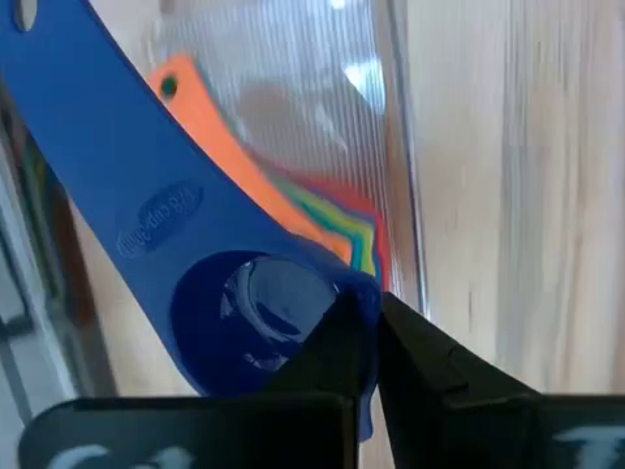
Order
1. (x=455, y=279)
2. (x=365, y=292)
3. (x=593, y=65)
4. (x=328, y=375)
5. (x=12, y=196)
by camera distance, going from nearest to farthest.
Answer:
(x=328, y=375) → (x=365, y=292) → (x=593, y=65) → (x=455, y=279) → (x=12, y=196)

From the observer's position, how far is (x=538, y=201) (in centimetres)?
20.3

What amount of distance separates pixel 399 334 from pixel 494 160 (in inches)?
6.09

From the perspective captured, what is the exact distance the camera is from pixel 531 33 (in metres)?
0.18

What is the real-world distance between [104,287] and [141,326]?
3.7cm

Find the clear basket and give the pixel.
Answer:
(296, 90)

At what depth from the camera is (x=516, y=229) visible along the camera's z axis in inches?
8.26

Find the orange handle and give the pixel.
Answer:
(232, 143)

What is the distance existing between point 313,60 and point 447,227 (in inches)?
4.34

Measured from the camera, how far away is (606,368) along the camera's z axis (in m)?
0.21

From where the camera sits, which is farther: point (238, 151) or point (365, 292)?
point (238, 151)

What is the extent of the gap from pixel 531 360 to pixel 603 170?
4.18 inches

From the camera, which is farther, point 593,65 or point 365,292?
point 593,65

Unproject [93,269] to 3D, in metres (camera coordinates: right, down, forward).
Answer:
(-0.153, 0.024, 0.297)

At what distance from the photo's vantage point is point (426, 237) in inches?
8.82

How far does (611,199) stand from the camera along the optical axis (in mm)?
194

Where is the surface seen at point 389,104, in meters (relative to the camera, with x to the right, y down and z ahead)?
(0.039, -0.065, 0.211)

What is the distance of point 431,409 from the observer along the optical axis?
6.0cm

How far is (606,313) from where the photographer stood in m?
0.21

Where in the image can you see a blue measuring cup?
[141, 196]
